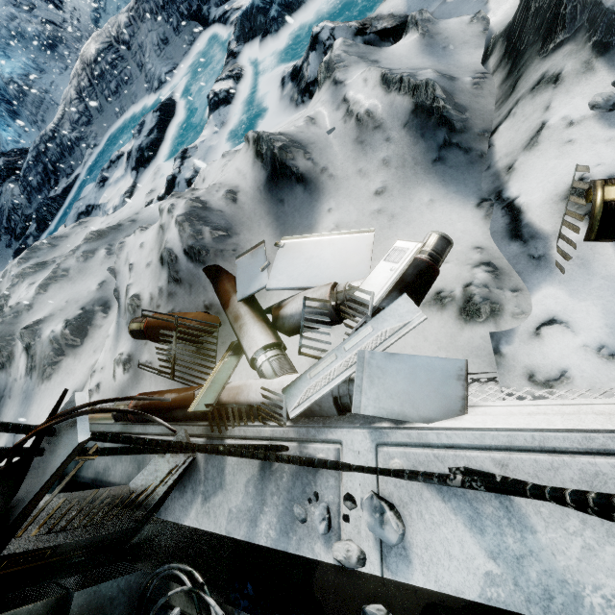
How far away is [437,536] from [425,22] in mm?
4325

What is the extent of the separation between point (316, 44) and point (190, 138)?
4.45m

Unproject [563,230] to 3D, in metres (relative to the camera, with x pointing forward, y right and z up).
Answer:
(1.66, 1.38, 0.42)

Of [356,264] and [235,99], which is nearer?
[356,264]

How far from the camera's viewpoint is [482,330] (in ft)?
5.66

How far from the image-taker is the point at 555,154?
1.81 meters

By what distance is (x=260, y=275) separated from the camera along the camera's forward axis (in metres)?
2.52

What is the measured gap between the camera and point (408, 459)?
1.44m

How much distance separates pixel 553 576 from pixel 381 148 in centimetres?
288

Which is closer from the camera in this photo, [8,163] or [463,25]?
[463,25]

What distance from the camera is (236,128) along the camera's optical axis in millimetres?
6441

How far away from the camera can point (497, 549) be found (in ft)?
3.86

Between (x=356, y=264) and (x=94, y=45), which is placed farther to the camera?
(x=94, y=45)

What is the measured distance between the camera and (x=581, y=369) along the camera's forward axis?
4.53 feet

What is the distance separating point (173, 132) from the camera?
26.7 ft

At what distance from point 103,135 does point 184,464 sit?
14131 millimetres

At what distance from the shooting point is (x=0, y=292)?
26.0 feet

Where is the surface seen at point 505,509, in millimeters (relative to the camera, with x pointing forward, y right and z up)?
(1203, 776, -791)

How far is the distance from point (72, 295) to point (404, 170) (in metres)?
5.75

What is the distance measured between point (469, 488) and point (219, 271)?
7.78ft

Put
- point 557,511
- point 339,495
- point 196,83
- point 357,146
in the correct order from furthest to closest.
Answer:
point 196,83, point 357,146, point 339,495, point 557,511

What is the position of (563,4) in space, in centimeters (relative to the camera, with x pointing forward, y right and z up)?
(187, 156, 185)

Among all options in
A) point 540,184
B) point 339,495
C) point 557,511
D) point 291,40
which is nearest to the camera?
point 557,511
